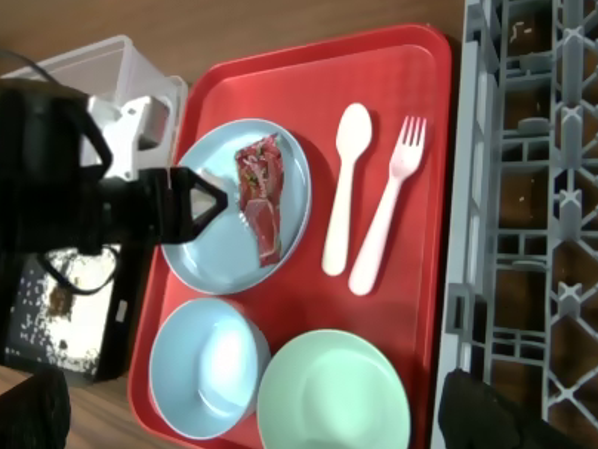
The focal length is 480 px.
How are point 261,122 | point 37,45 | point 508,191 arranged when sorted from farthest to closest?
point 37,45 → point 261,122 → point 508,191

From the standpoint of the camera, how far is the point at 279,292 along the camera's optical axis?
449 millimetres

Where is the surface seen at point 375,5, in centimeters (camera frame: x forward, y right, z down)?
(49.3, 7.6, -22.3)

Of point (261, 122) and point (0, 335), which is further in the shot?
point (0, 335)

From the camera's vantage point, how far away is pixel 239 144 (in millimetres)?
512

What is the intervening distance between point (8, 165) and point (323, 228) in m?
0.262

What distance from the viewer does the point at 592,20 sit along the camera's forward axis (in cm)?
37.0

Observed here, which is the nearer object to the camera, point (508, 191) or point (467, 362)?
point (467, 362)

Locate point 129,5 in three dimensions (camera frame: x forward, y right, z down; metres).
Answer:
(0.705, -0.260, -0.335)

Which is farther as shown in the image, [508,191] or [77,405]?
[77,405]

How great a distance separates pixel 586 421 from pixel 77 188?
373mm

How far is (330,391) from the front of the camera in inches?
15.73

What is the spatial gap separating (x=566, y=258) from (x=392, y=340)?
136 mm

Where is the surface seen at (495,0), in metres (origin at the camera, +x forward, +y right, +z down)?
(0.373, 0.147, -0.169)

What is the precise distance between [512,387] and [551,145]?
0.565ft

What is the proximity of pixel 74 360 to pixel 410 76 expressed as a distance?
0.481 m

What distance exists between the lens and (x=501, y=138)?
376 millimetres

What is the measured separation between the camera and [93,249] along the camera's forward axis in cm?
36.5

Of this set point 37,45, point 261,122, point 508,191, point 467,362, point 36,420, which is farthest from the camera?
point 37,45

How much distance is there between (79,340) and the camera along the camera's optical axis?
1.813 ft

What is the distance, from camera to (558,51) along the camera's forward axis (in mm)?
367

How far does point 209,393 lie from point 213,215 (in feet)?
0.555

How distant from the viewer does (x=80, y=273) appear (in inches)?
22.92
